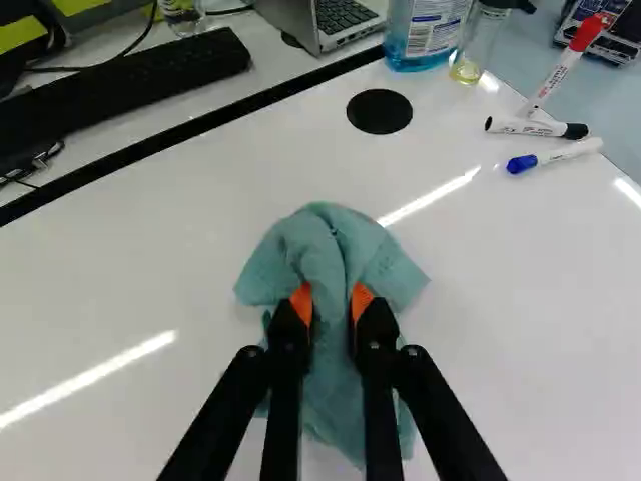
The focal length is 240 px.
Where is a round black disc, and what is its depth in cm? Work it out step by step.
Location: (379, 112)
Edges: (347, 112), (412, 112)
Size in the image = 412 − 347 = 65 px
Physical size ≈ 8.9 cm
Distance from the camera = focal length × physical size ÷ size in the image = 240 × 8.9 ÷ 65 = 32.9 cm
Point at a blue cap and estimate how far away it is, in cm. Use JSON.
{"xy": [519, 164], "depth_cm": 26.8}
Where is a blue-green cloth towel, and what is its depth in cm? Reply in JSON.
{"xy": [328, 246], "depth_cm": 15.5}
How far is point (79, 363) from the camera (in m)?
0.213
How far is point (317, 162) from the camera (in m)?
0.298
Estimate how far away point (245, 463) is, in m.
0.182
